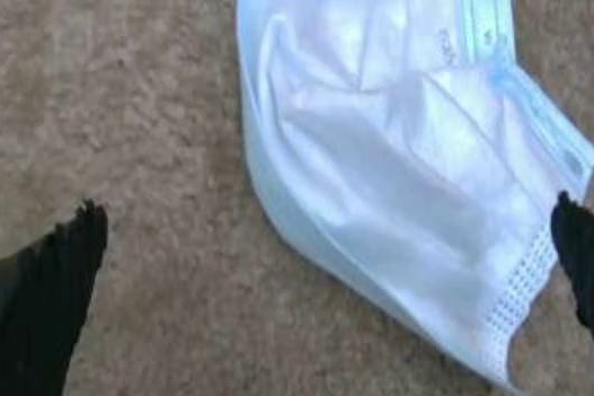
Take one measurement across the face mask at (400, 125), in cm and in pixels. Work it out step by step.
True size ≈ 10.6 cm
Edge pixels: (239, 59), (582, 200)
Size in pixels = √((582 − 239)² + (200 − 59)²) = 371 px
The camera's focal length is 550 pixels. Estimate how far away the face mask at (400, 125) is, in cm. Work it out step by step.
Distance = focal length × true size ÷ size in pixels = 550 × 10.6 ÷ 371 = 15.7 cm
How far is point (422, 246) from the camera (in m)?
0.144
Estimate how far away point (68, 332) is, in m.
0.101
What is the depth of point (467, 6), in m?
0.175
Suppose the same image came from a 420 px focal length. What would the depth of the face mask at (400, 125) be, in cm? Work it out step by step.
Distance = focal length × true size ÷ size in pixels = 420 × 10.6 ÷ 371 = 12.0 cm
